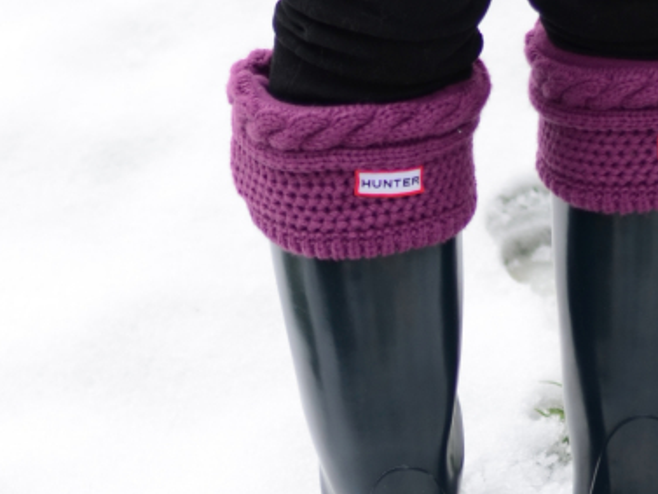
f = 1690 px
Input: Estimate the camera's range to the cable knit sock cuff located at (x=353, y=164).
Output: It's 43.4 in away.
